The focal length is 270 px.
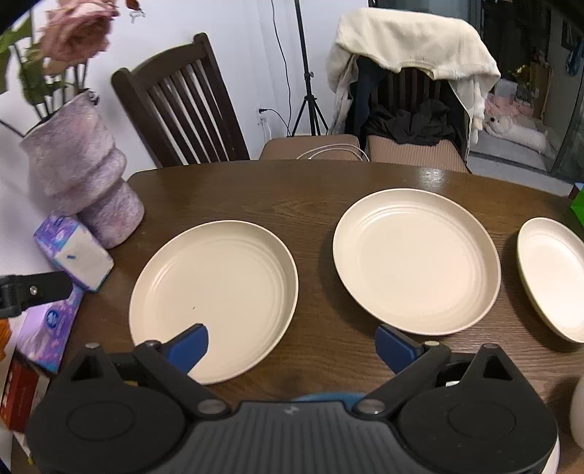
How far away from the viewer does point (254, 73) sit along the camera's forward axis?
1.077m

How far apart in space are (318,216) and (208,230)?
0.142 metres

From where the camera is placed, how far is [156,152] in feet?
1.858

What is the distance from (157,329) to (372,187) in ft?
1.119

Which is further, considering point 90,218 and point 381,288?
point 90,218

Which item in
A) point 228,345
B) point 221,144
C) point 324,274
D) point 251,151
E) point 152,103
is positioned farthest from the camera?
point 251,151

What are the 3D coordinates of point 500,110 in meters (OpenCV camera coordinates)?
(2.208, -1.626, 1.888)

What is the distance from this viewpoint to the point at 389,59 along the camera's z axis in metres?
0.726

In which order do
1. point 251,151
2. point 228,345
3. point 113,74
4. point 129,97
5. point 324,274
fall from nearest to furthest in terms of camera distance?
point 228,345, point 324,274, point 113,74, point 129,97, point 251,151

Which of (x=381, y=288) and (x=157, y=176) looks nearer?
(x=381, y=288)

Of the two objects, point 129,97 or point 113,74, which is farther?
point 129,97

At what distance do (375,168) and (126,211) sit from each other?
1.317 ft

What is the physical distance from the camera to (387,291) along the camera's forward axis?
0.268 meters

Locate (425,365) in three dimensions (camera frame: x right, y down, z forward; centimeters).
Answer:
(4.1, 3.2, 7.3)

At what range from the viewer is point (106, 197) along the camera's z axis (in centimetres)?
32.2

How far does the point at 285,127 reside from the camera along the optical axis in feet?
4.529

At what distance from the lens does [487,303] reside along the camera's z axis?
22.5cm

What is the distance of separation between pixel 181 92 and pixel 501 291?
0.828 m

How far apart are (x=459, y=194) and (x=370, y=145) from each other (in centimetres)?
63.5

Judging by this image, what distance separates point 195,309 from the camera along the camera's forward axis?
0.939ft

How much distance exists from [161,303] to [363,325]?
228mm

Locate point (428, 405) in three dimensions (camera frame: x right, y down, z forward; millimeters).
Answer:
(32, 34, 52)

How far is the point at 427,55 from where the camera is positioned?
682mm
